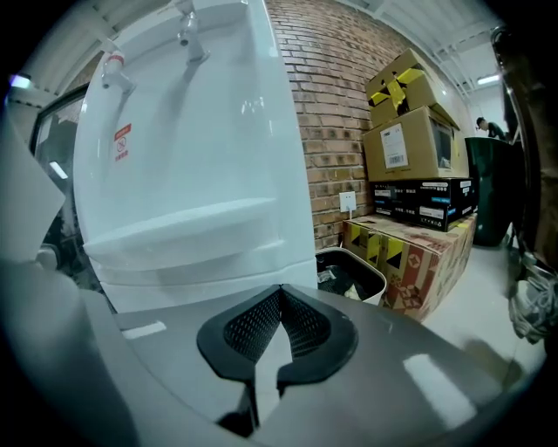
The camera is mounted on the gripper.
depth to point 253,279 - 0.108 m
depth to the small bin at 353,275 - 0.381 m
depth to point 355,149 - 0.526 m
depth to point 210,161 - 0.108 m
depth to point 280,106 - 0.087 m
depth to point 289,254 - 0.108 m
